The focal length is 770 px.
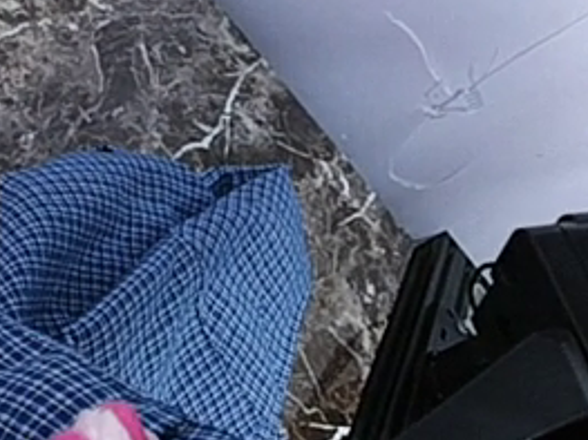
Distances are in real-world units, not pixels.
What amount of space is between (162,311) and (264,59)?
37.7 centimetres

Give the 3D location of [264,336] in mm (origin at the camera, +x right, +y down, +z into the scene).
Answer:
(-18, 71, 468)

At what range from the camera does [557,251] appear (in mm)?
149

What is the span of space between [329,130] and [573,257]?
2.114 ft

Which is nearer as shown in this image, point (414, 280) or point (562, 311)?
point (562, 311)

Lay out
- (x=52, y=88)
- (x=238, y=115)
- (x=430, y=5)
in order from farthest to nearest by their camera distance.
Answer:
(x=430, y=5) > (x=238, y=115) > (x=52, y=88)

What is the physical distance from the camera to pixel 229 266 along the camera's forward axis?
44.9cm

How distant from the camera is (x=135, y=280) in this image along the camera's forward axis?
1.231ft

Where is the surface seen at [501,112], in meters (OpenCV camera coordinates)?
(0.203, -0.107, 0.732)

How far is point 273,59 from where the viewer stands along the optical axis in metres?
0.762

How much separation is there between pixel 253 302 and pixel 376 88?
1.163ft

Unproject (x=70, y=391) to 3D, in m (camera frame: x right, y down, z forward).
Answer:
(-0.067, 0.050, 0.219)

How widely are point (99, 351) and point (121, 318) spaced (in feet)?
0.073

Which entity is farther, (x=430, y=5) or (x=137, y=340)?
(x=430, y=5)

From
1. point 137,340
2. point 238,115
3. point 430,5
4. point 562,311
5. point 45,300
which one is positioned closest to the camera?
point 562,311

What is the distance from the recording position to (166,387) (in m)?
0.402

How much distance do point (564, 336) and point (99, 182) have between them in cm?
30.3

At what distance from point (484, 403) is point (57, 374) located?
142 mm

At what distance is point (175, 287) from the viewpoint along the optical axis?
402 mm

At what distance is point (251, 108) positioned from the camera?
25.58 inches

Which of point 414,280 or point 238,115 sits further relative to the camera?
point 414,280

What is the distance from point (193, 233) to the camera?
0.421 metres

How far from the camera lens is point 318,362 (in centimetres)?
55.6
